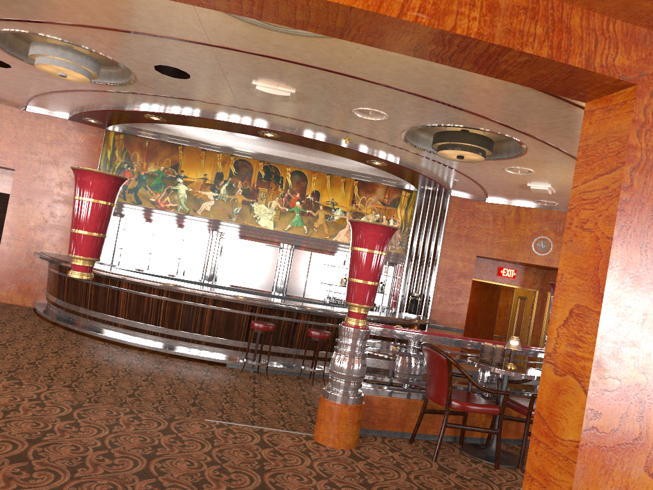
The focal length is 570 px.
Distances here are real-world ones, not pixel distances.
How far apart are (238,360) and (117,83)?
4198 mm

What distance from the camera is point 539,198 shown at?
10.4 metres

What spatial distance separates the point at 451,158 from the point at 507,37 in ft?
19.9

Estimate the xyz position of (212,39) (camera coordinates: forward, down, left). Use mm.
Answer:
(5417, -2039, 1097)

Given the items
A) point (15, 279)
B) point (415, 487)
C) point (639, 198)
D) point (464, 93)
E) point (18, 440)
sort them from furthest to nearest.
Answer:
point (15, 279)
point (464, 93)
point (415, 487)
point (18, 440)
point (639, 198)

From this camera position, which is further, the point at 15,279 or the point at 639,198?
the point at 15,279

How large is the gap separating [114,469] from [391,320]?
6.51 meters

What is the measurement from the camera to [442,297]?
11390 millimetres

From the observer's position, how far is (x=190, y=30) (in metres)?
5.29

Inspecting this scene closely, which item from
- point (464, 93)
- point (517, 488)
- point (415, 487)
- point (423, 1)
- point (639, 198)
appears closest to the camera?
point (423, 1)

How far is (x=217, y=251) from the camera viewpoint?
36.7 feet

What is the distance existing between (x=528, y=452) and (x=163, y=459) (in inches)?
80.9

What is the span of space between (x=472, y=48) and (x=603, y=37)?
18.0 inches

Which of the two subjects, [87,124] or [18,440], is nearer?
[18,440]

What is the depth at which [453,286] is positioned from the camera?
449 inches

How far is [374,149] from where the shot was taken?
8.82m

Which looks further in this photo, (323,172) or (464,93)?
(323,172)

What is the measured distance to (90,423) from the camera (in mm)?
3604

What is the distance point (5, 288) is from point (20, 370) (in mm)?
5111

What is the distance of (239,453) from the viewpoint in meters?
3.55

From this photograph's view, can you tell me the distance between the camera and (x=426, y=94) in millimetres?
5869

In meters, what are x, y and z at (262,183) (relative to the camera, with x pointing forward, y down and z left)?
(11.27, -1.38, 1.28)

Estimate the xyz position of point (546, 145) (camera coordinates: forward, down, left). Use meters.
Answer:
(6.96, -1.32, -2.71)
